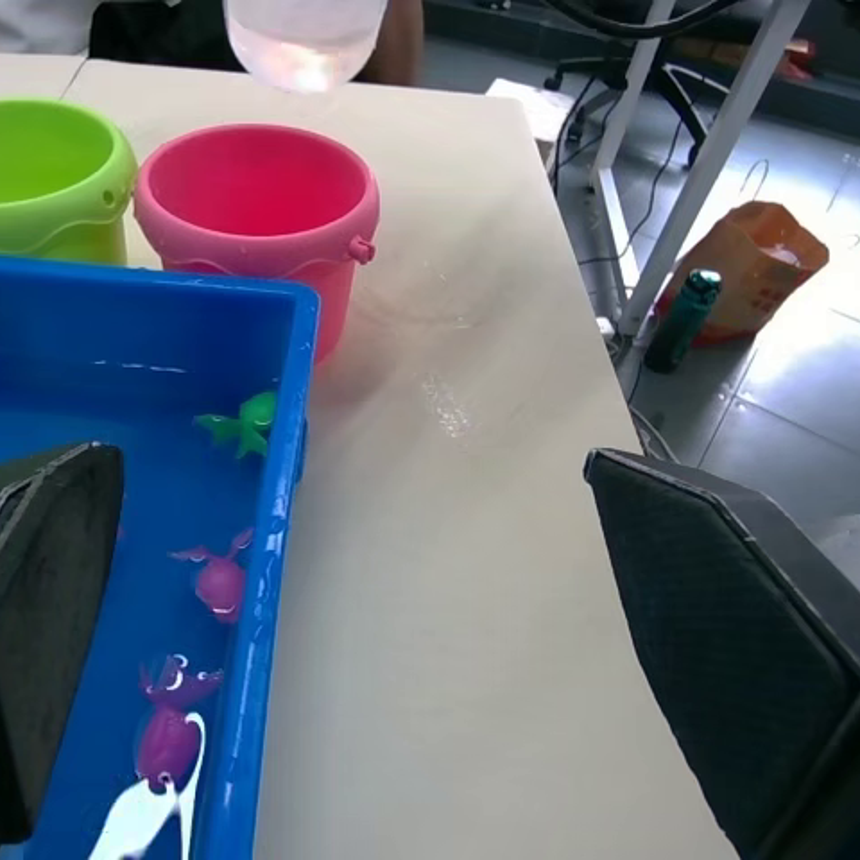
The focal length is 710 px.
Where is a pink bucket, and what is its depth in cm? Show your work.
Position in the image: (257, 201)
Opposite edges: (159, 148), (354, 268)
Apparent size = √((354 − 159)² + (268 − 148)²) = 229 px
Physical size ≈ 11.8 cm
Distance from the camera = focal length × physical size / apparent size = 710 × 11.8 / 229 = 36.6 cm
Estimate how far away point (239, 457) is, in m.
0.324
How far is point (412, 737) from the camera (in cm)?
25.6
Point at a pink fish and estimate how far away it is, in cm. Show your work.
Position in the image: (178, 688)
Opposite edges: (167, 706), (187, 658)
Apparent size = √((187 − 167)² + (706 − 658)²) = 52 px
Physical size ≈ 1.7 cm
Distance from the camera = focal length × physical size / apparent size = 710 × 1.7 / 52 = 23.2 cm
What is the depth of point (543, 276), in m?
0.476
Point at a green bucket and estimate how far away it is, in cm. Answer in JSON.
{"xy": [61, 197], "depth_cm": 32.0}
